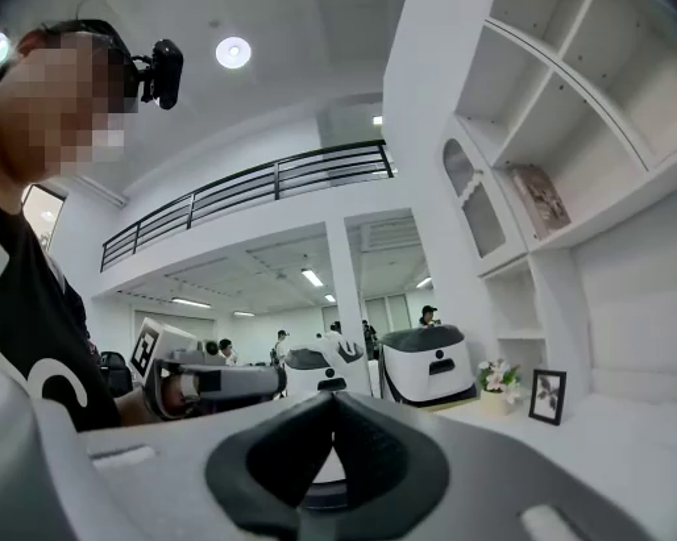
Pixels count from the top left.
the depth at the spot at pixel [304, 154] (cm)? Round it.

283

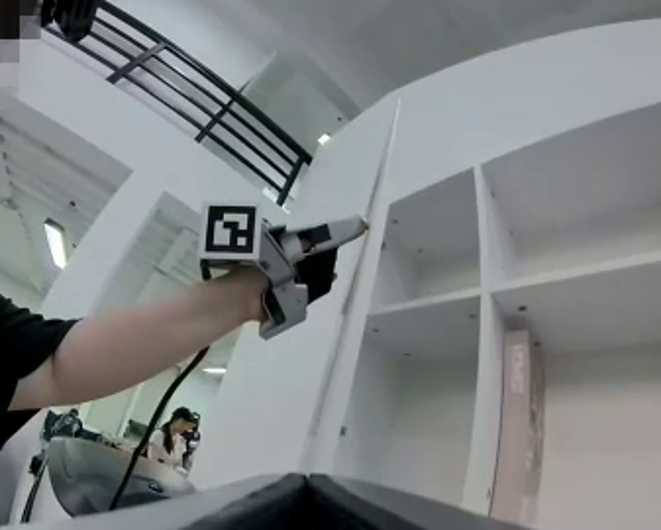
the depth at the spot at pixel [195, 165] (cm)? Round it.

176

